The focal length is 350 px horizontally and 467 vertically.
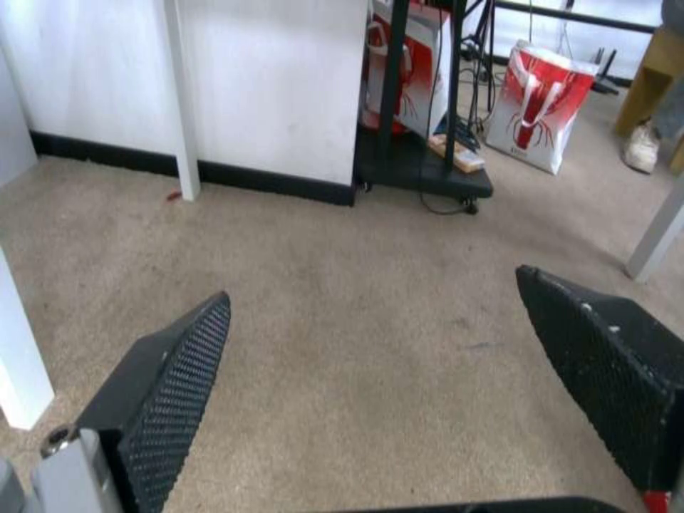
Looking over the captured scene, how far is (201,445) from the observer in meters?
0.497

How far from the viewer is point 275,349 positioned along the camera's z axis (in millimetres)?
632

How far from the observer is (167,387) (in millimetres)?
87

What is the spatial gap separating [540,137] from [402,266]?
0.866 meters

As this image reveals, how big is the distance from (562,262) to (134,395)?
1091 mm

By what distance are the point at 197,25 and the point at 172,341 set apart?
0.890m

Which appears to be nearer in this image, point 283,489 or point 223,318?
point 223,318

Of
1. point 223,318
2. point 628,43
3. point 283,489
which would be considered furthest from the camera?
point 628,43

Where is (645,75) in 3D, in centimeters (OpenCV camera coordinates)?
(151.0, -71.6, 171.2)

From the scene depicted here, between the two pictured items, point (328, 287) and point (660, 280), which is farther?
point (660, 280)

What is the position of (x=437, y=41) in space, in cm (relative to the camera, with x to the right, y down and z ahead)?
(25.5, -45.6, 93.3)

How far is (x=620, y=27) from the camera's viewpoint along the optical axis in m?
2.389

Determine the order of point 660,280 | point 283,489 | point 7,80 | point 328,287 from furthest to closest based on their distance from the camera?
point 660,280 → point 7,80 → point 328,287 → point 283,489

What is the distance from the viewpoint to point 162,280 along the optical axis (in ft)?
2.343

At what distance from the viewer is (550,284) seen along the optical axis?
0.102m

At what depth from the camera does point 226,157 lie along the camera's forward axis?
95.4cm

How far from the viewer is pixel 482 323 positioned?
75.0 centimetres

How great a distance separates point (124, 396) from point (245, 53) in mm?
873

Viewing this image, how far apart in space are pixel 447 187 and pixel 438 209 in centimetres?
5.9

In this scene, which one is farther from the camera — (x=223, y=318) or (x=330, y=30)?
(x=330, y=30)

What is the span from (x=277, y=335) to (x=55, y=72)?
0.814 m

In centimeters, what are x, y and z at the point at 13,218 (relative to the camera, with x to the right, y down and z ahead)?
(-77.0, -8.2, 78.8)

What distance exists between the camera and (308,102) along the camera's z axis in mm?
877
